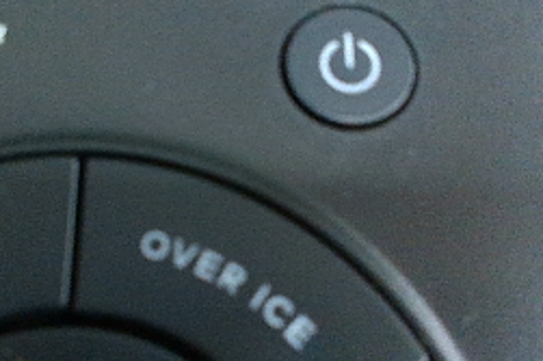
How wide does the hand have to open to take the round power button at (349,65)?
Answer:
0.5 in.
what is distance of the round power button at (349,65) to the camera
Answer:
2.4 in.
